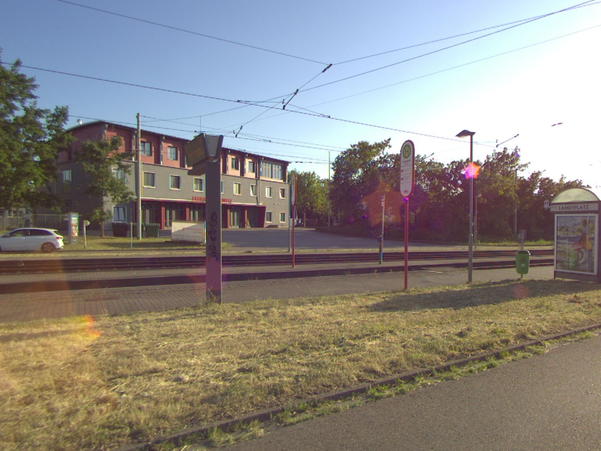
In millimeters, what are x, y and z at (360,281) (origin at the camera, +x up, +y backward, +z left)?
(-1547, -11509, -1756)

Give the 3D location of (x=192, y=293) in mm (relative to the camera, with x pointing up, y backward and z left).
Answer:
(-1511, -9364, 2476)

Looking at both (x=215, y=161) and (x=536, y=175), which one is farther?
(x=536, y=175)

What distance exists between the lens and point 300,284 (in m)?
10.8

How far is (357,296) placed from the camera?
8909 mm

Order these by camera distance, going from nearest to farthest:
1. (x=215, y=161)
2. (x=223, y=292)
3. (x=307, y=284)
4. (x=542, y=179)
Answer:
(x=215, y=161)
(x=223, y=292)
(x=307, y=284)
(x=542, y=179)

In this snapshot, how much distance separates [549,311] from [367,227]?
50.0 m

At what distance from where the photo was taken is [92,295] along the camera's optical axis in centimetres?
890

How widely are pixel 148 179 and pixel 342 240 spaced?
2592 cm

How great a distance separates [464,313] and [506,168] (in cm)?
6398

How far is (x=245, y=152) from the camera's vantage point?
66.9 m

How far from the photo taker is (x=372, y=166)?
191ft

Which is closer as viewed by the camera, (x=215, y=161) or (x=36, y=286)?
(x=215, y=161)

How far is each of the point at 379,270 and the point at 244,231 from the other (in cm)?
3420

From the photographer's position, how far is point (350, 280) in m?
11.7

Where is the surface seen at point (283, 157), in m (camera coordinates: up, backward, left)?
(12.03, -74.73, 3.15)

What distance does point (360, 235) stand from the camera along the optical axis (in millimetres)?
52889

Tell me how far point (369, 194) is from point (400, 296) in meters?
48.4

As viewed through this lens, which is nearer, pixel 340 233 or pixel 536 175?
pixel 340 233

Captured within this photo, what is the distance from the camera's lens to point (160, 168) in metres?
53.4

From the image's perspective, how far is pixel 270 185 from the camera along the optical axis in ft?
237

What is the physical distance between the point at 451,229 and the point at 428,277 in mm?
44782

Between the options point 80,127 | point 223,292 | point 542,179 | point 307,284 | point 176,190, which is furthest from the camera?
point 542,179
